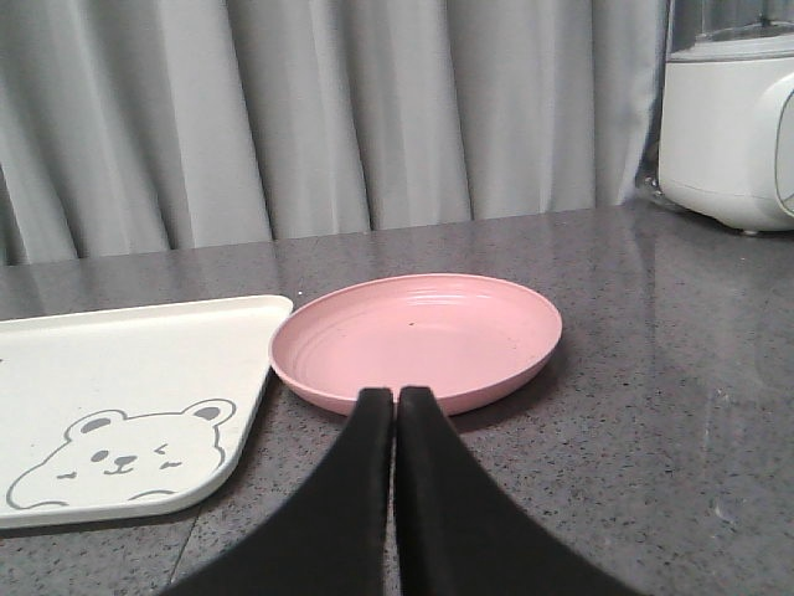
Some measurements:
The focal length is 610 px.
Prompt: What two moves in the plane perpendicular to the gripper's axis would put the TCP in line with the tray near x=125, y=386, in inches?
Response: 7.4 in to the left and 6.1 in down

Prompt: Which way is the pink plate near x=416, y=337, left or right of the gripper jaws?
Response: Right

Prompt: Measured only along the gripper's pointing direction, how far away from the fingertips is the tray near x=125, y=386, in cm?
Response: 28.1 cm

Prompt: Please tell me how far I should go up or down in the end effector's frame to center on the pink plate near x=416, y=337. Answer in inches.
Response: 5.3 in down

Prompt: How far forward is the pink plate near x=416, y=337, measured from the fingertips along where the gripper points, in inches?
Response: 12.4 in

